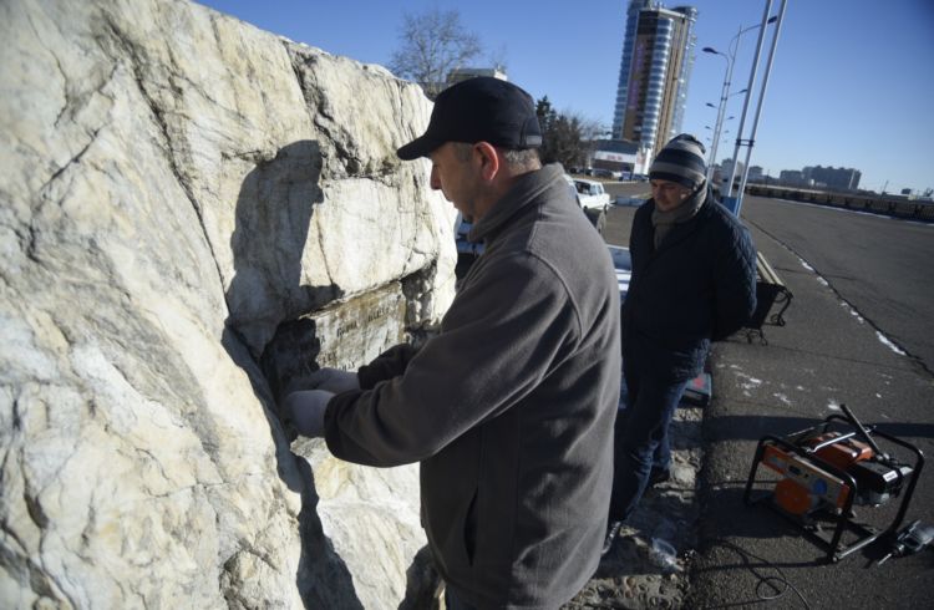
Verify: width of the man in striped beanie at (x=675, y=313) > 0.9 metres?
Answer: no
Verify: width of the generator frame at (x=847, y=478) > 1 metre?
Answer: no
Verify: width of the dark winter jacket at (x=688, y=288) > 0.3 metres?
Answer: yes
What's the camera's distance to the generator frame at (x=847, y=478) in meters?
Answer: 2.42
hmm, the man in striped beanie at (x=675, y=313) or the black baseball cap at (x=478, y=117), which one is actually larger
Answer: man in striped beanie
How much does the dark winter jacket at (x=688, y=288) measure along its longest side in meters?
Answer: 0.68
